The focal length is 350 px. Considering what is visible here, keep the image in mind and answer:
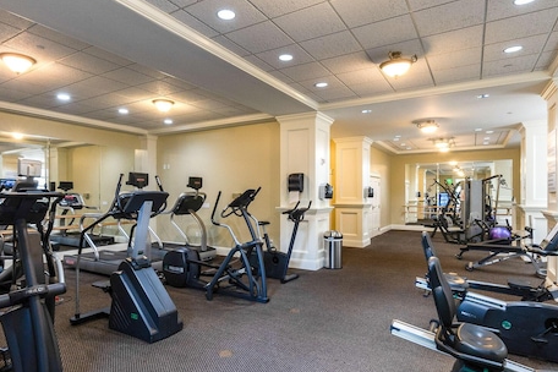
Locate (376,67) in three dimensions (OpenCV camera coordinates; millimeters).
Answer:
(1169, -1426, 4296)

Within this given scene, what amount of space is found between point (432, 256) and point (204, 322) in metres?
2.35

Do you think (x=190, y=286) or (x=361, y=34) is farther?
(x=190, y=286)

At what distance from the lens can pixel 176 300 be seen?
4.21 metres

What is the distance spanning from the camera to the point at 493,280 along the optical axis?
547 centimetres

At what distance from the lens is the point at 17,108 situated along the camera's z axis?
5825mm

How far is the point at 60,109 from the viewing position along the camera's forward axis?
6.17m

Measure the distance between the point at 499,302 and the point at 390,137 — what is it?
6458 millimetres

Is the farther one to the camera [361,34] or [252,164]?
[252,164]

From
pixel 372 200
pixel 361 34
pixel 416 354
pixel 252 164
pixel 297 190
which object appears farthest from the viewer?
pixel 372 200

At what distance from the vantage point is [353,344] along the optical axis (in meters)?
3.08

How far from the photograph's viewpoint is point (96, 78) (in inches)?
181

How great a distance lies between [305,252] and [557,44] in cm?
430

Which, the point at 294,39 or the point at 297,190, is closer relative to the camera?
the point at 294,39

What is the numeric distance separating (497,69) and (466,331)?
3.71 metres

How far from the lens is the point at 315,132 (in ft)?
19.9

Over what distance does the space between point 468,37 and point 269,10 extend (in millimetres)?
2016

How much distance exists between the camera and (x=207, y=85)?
14.8 feet

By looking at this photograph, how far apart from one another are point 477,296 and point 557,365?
684 mm

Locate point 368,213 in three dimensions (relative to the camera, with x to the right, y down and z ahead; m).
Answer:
(2.50, 0.78, 9.81)

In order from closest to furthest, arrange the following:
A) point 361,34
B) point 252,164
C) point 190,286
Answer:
point 361,34 → point 190,286 → point 252,164

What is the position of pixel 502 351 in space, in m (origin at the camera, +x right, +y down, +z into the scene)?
(1.13, 0.85, 1.79)

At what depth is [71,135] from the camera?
6916 mm
